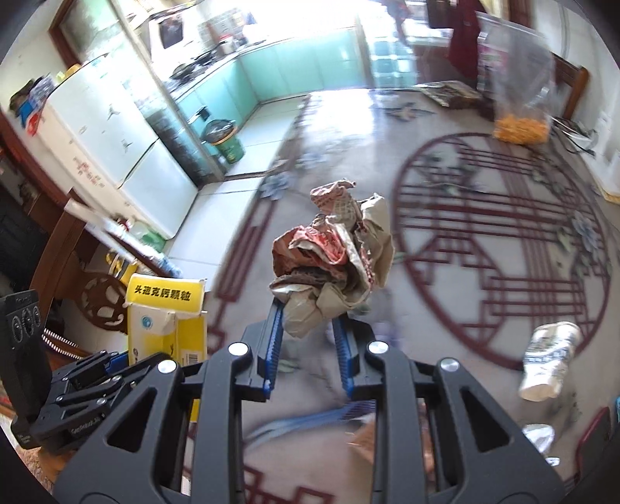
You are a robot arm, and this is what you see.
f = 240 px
Measure the surface at (305, 207) to the surface at (155, 308), straight line.
Answer: 25.9 cm
Give me the range from the camera to the surface at (229, 426).
Answer: 4.5 cm
The surface at (326, 426) is how far from the camera?
Answer: 19.3 cm
Please report the distance between the lens and the surface at (305, 207).
Answer: 35.8 cm
From this vantage point, how far off is the surface at (191, 275)?
Answer: 136.7 cm
Is it more than 24 cm from the camera to the surface at (155, 308)?
Answer: no
The surface at (301, 75) to the surface at (229, 426), how far?
Answer: 280.3 cm
What's the distance between the surface at (191, 275) and the surface at (326, 426)?
Answer: 139.7 cm
